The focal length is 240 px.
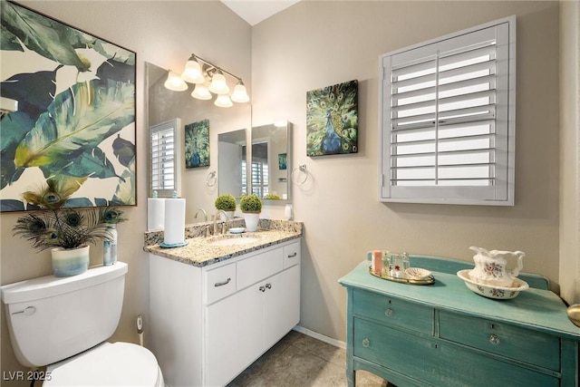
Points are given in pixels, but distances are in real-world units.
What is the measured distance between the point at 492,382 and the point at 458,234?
2.45 feet

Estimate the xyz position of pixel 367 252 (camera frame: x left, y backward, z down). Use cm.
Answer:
(-58, -184, 44)

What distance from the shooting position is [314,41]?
2070 mm

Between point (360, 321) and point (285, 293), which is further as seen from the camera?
point (285, 293)

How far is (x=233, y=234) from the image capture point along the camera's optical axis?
6.75ft

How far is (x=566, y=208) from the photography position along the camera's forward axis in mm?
1175

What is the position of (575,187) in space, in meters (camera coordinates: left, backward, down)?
(-1.25, -1.07, -0.03)

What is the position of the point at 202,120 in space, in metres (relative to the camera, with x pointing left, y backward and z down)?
(0.72, -2.00, -0.60)

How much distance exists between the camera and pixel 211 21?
206 cm

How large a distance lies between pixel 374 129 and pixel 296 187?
80cm

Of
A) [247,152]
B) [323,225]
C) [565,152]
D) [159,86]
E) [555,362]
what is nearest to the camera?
[555,362]

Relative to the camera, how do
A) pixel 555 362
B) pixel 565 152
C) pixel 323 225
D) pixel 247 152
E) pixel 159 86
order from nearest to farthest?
1. pixel 555 362
2. pixel 565 152
3. pixel 159 86
4. pixel 323 225
5. pixel 247 152

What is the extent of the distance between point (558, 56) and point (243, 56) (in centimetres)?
226

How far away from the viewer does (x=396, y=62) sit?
1.66 metres

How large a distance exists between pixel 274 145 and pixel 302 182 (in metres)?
0.45

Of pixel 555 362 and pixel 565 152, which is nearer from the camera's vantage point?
pixel 555 362

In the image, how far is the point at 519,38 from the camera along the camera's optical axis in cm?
134

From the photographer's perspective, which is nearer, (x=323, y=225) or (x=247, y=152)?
(x=323, y=225)

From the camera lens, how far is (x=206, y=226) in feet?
6.48

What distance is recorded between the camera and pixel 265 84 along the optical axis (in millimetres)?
2373

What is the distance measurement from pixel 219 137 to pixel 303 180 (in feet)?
2.75

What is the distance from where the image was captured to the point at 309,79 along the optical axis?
2.09 m

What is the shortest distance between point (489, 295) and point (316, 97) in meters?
1.71
